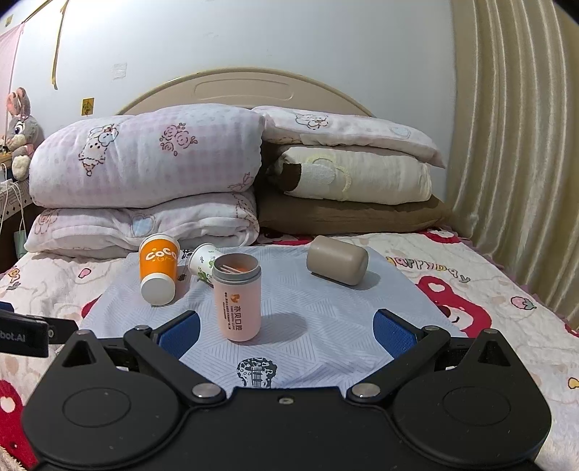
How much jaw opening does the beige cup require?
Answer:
7.8 centimeters
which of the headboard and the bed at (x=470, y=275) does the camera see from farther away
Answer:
the headboard
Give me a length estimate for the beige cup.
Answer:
11.6 centimeters
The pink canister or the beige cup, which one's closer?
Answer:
the pink canister
